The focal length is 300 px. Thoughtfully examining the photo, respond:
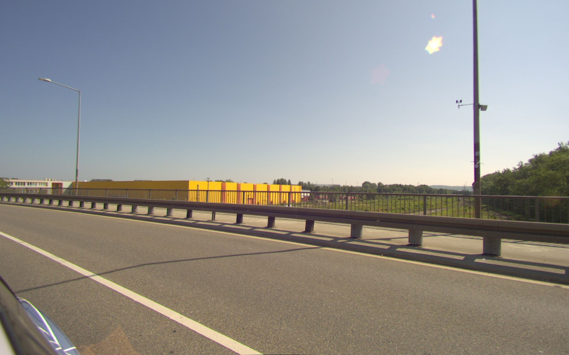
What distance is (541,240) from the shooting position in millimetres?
4705

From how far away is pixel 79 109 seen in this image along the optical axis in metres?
23.2

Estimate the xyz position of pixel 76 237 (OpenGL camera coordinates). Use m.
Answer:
(-5.78, -1.67, -8.38)

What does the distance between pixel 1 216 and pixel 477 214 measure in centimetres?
1943

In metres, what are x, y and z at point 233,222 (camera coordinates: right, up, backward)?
(-1.67, -1.63, -10.74)

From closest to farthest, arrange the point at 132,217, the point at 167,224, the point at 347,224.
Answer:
the point at 347,224
the point at 167,224
the point at 132,217

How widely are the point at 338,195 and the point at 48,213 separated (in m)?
14.7

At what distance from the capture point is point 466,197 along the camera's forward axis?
7982 mm

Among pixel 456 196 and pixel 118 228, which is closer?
pixel 456 196

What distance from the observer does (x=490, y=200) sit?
7568 mm

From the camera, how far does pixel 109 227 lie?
10.3m

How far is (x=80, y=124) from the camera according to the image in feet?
76.1

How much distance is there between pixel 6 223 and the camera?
441 inches

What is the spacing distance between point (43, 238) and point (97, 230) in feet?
5.52

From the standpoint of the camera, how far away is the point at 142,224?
35.7 feet

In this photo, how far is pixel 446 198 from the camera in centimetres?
821

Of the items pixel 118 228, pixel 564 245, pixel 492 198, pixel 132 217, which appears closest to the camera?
pixel 564 245

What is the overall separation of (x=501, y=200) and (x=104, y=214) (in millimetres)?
15417

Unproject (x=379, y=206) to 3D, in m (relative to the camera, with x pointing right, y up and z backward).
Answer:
(3.17, -0.92, -9.39)

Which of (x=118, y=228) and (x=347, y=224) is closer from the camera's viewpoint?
(x=347, y=224)

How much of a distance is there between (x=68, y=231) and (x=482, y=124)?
41.6 ft

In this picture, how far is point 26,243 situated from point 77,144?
18388mm

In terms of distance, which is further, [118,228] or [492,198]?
[118,228]
